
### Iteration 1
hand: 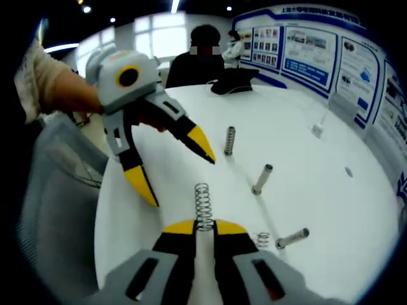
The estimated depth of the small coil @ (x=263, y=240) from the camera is 14 centimeters.
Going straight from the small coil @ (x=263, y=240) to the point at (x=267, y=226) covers 2 centimeters.
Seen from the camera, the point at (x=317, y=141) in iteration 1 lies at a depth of 30 centimeters.

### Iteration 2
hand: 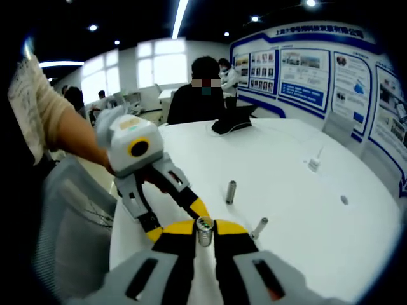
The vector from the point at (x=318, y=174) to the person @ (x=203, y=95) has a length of 87 centimeters.
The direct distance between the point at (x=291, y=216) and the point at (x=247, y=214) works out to 10 centimeters.

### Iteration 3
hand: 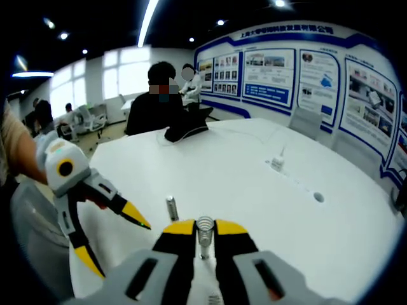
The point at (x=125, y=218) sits 15 centimeters from the camera.
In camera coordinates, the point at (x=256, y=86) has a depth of 218 centimeters.

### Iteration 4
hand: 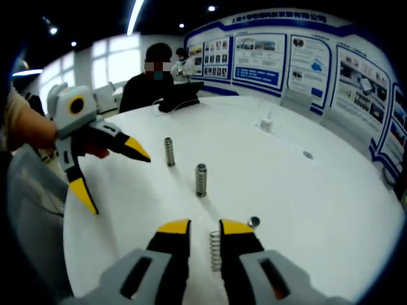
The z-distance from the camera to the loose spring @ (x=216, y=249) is 13 centimeters.
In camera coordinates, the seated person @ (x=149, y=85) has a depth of 79 centimeters.
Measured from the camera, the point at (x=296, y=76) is 138 centimeters away.
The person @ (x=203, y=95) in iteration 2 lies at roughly 91 centimeters from the camera.
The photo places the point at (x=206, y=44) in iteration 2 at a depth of 341 centimeters.

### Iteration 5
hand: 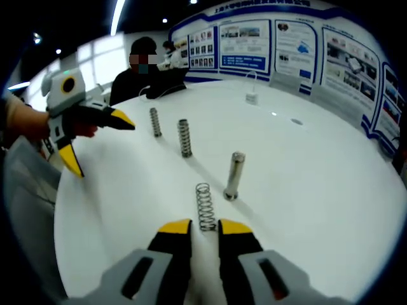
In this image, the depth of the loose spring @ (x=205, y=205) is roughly 13 centimeters.
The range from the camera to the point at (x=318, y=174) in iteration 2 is 33 centimeters.
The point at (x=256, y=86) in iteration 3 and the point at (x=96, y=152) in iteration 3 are 263 centimeters apart.
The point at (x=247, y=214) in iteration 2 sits 24 centimeters from the camera.
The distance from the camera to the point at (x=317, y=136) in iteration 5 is 26 centimeters.
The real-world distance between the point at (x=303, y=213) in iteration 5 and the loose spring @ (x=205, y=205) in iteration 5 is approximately 12 centimeters.
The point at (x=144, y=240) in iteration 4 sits 13 centimeters from the camera.
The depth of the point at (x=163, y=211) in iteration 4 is 17 centimeters.
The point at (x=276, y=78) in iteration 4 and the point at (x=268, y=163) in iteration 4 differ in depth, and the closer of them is the point at (x=268, y=163) in iteration 4.
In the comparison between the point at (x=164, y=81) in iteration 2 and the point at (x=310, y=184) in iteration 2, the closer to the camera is the point at (x=310, y=184) in iteration 2.
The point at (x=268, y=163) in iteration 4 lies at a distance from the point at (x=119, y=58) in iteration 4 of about 490 centimeters.
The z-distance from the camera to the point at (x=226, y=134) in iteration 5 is 25 centimeters.
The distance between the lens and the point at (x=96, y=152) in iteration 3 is 44 centimeters.
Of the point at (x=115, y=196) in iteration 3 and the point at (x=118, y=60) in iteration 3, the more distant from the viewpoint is the point at (x=118, y=60) in iteration 3.
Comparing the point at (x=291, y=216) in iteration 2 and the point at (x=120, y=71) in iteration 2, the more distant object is the point at (x=120, y=71) in iteration 2.
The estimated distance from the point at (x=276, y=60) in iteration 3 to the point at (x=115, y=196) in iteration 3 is 257 centimeters.
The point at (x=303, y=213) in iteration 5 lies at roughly 11 centimeters from the camera.
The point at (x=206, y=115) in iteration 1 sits 37 centimeters from the camera.
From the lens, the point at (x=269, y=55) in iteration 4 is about 158 centimeters away.
